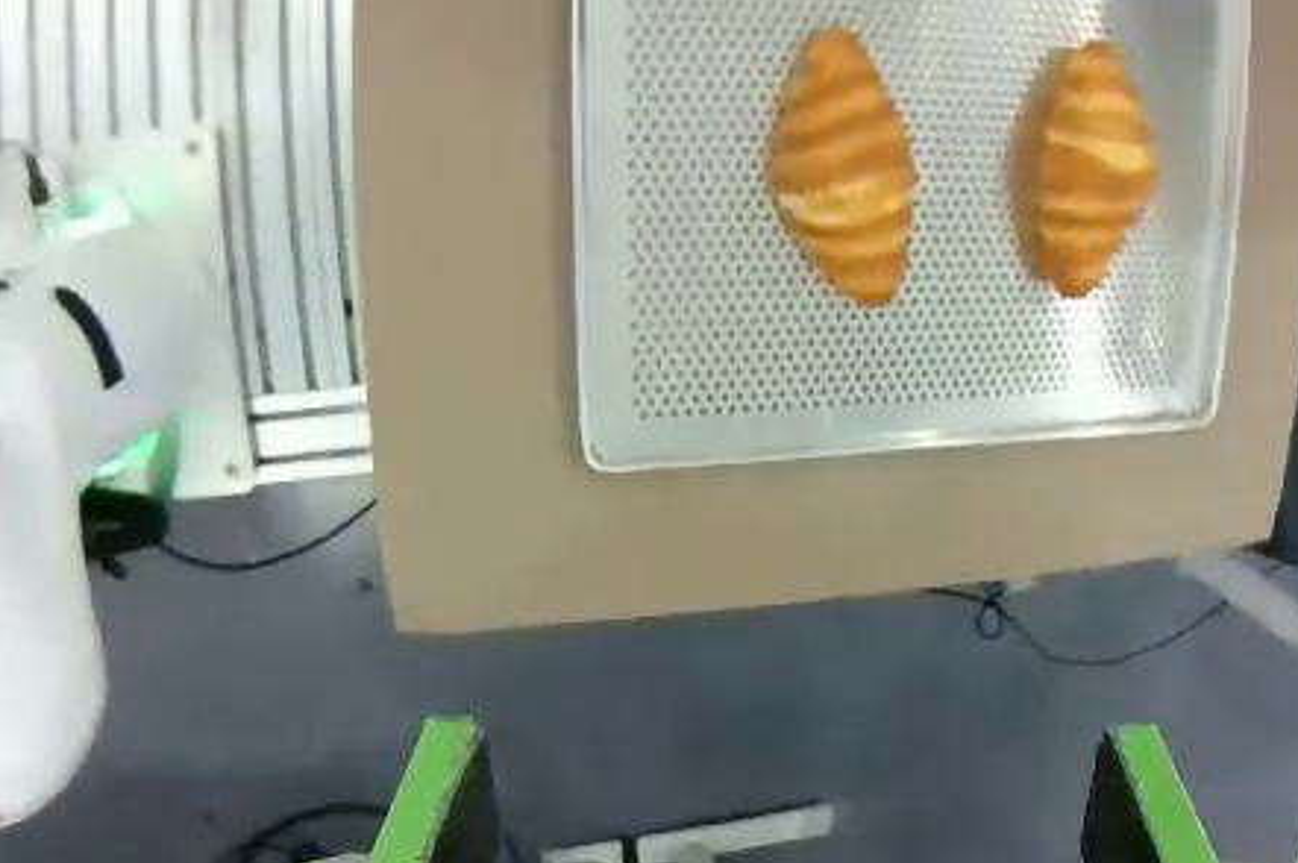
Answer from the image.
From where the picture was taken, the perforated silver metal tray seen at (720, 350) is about 57cm away.
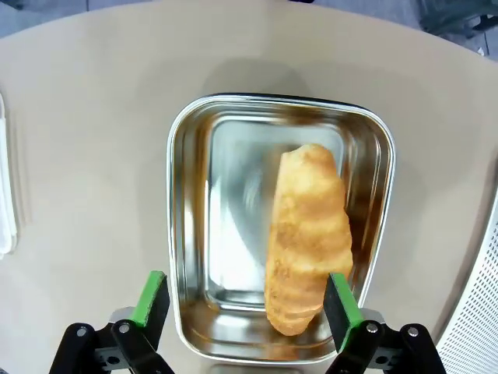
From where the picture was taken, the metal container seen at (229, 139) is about 19cm away.
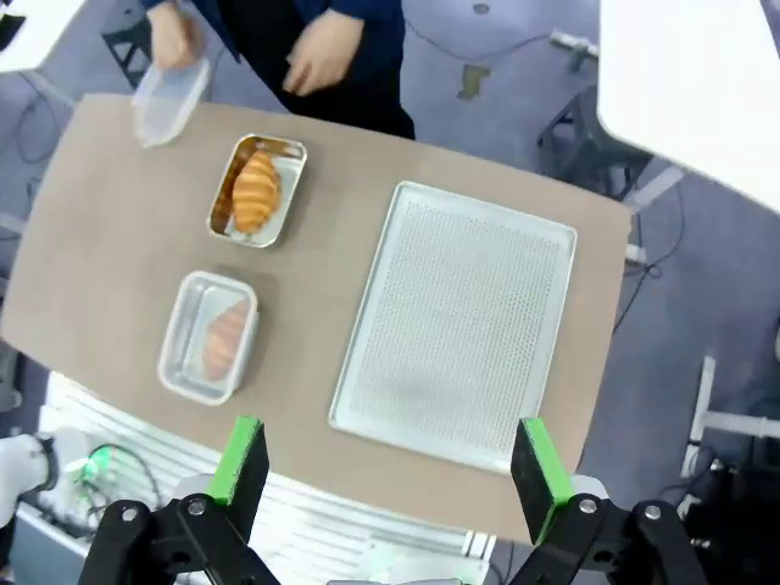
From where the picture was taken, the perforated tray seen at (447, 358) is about 67cm away.
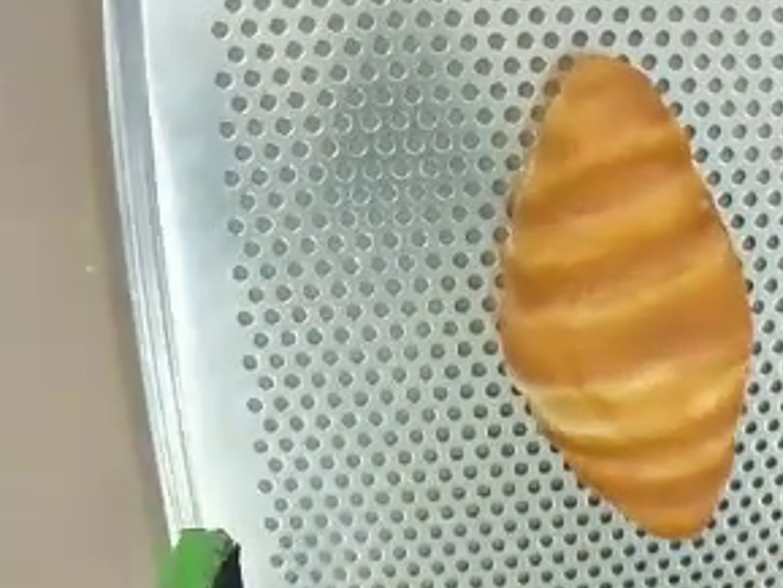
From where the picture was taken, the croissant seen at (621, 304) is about 25cm away.
